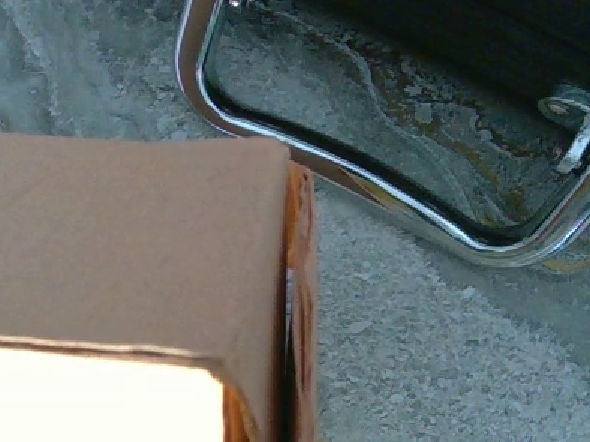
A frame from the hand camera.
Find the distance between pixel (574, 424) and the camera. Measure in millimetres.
150 mm
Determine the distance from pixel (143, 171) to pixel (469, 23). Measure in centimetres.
8.5 cm
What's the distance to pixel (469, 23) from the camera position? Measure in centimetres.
12.2 cm
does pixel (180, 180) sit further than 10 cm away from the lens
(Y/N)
N
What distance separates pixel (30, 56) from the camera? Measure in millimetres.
156 mm
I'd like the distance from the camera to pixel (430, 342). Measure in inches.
5.9 in
